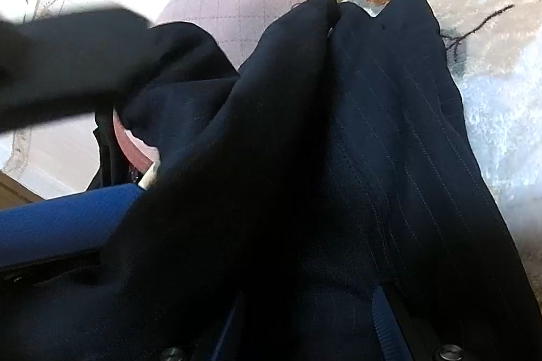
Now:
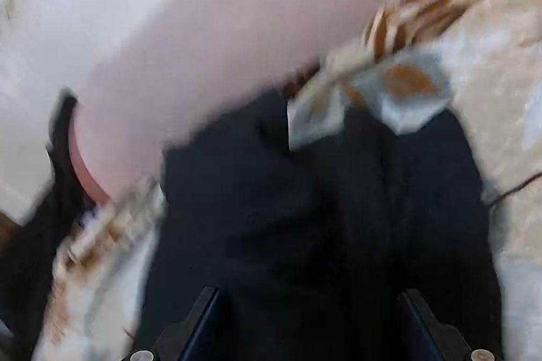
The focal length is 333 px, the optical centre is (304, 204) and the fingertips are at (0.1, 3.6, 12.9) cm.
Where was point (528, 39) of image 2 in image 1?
out of view
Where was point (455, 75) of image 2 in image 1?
out of view
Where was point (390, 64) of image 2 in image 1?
out of view
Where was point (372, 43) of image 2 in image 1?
out of view
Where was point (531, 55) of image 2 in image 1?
out of view
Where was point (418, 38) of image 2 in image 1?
out of view
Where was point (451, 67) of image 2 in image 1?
out of view
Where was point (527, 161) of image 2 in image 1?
[485, 9]
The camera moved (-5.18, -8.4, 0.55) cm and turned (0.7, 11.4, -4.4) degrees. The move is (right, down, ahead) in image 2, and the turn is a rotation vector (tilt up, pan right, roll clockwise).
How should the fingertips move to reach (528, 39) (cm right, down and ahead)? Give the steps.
Match in image 1: out of view, so can't triangulate
Depth ≈ 20.3 cm
Right of the camera ≈ 18.6 cm
Down from the camera ≈ -13.6 cm
From the fingertips = (right, down, depth) − fingertips = (18.6, -13.6, 20.3) − (0.1, 3.6, 12.9) = (18.5, -17.2, 7.4) cm
Would the fingertips close on that exact spot? no
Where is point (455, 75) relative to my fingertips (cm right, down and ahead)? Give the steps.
Match in image 1: out of view, so can't triangulate
Depth ≈ 23.9 cm
Right of the camera ≈ 12.4 cm
Down from the camera ≈ -10.7 cm
From the fingertips = (right, down, depth) − fingertips = (12.4, -10.7, 23.9) − (0.1, 3.6, 12.9) = (12.3, -14.3, 11.0) cm
Would the fingertips close on that exact spot? no
